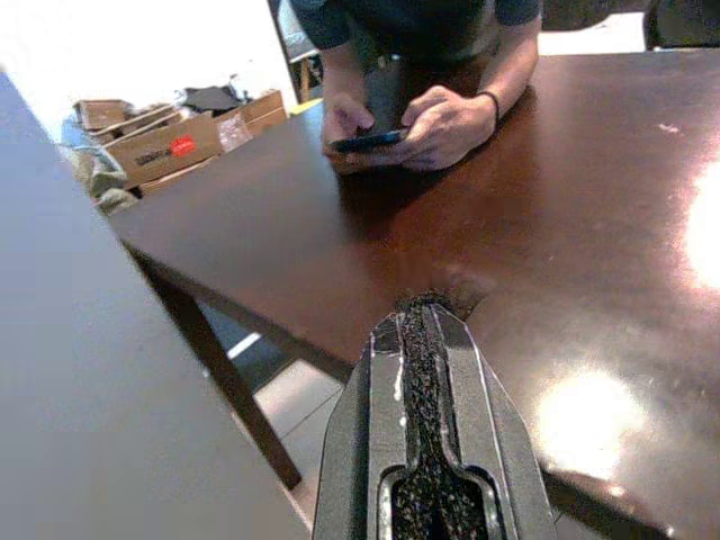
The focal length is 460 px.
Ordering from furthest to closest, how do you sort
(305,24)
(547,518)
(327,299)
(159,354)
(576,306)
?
(305,24) → (159,354) → (327,299) → (576,306) → (547,518)

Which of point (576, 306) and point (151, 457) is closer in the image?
point (576, 306)

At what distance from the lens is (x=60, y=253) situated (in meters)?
0.381

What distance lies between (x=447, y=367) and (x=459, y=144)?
0.465 metres

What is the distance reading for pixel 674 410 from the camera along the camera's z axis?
23.2 centimetres

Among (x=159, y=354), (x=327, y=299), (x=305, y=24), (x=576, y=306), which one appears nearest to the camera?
(x=576, y=306)

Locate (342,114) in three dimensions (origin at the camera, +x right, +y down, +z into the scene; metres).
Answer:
(-0.023, -0.181, 0.534)

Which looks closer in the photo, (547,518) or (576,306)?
(547,518)

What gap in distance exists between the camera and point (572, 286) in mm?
322

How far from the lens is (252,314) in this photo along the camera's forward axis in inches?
15.29

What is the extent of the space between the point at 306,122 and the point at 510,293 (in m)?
0.566

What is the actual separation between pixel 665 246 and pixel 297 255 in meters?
0.303

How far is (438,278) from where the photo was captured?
0.362 meters

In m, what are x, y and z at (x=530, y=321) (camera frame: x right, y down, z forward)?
(0.113, 0.035, 0.306)

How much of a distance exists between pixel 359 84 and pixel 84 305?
1.705ft

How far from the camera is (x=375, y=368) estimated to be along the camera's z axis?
81 mm

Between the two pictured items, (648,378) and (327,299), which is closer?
(648,378)

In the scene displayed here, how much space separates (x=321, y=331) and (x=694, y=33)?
1.076m

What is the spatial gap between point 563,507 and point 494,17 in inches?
28.27

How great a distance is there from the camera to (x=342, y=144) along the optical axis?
454 mm

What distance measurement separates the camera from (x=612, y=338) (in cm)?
27.8

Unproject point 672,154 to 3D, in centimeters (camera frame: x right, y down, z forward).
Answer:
(29.4, -10.8, 43.0)

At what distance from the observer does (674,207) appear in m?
0.363
